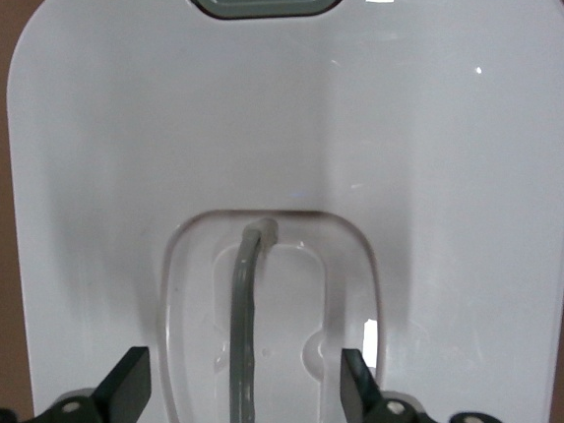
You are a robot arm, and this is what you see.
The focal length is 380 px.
**Question:** fingertips—the recessed handle at (243, 314) distance? Roughly is fine.
**Answer:** 3 cm.

